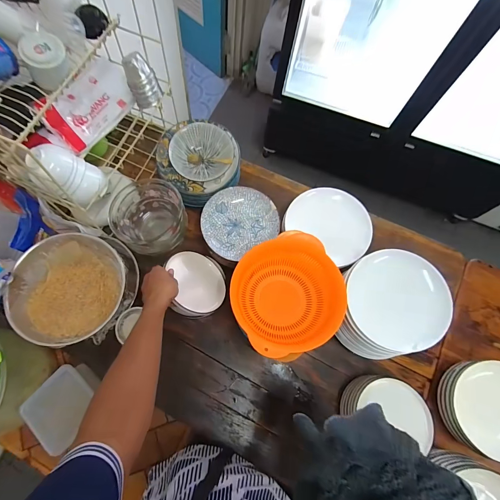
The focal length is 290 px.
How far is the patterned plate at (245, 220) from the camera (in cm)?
75.4
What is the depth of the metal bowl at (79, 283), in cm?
66.7
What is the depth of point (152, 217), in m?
0.666
